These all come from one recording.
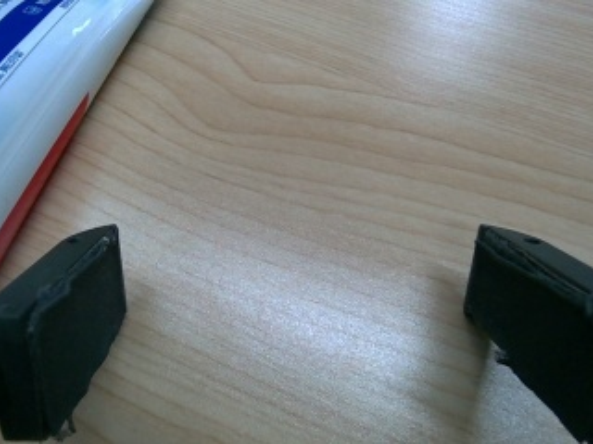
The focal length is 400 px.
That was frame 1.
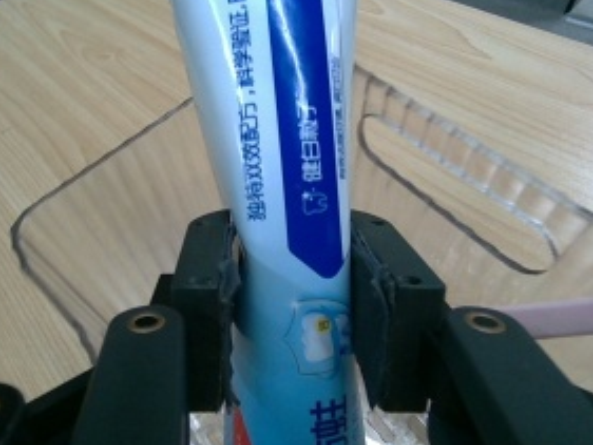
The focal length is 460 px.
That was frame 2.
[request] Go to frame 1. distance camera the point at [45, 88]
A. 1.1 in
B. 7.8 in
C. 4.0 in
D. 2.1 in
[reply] C
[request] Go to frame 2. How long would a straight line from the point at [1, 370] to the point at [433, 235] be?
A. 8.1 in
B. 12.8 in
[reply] A
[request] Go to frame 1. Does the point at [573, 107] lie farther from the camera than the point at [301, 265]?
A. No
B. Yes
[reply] B
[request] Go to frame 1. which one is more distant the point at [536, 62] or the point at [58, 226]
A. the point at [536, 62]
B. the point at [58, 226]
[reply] A
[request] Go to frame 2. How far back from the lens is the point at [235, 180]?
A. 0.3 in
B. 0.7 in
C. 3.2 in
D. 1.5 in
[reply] C
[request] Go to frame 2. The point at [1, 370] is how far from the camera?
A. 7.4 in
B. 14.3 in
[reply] A
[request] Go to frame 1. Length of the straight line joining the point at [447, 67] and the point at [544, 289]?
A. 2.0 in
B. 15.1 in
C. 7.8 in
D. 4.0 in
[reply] D
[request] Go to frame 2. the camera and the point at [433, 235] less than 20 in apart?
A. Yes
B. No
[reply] A
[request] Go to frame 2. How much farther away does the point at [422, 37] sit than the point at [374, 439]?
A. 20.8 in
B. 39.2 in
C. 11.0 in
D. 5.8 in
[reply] D
